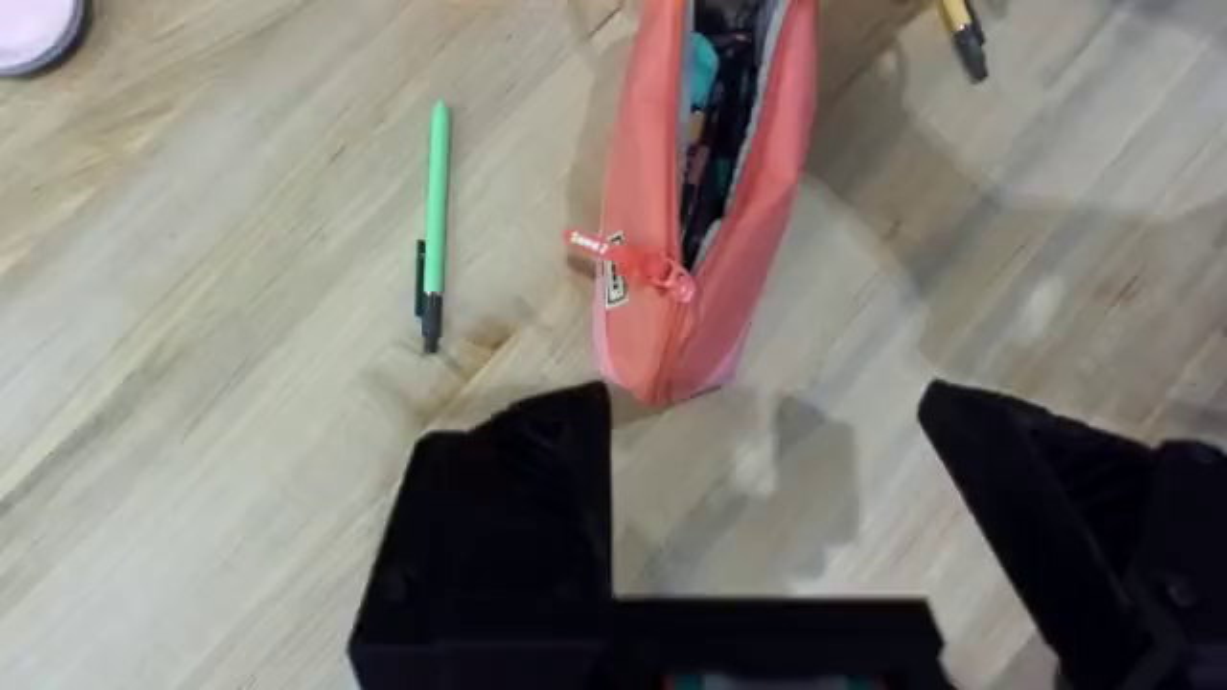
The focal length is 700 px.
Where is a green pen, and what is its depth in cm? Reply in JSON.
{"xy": [441, 121], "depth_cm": 39.8}
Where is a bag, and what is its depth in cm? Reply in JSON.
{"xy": [679, 275], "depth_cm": 30.5}
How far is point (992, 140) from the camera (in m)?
0.42
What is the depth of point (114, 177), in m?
0.39
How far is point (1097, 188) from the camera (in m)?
0.42
